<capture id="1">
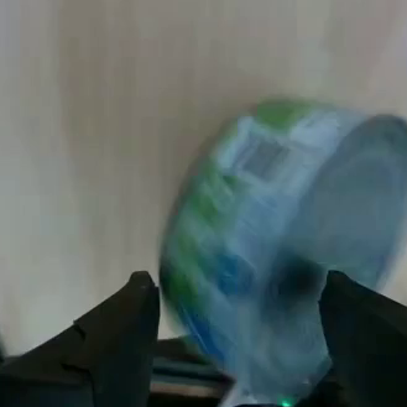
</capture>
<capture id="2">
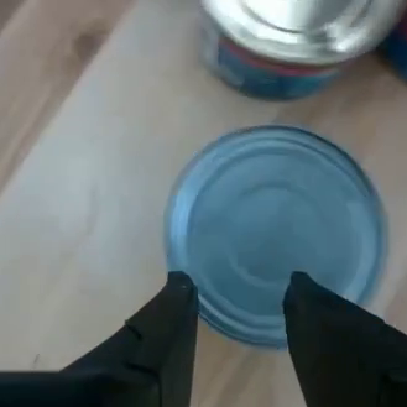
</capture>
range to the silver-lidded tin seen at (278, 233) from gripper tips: 2.0 in
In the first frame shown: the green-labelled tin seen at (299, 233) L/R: Right
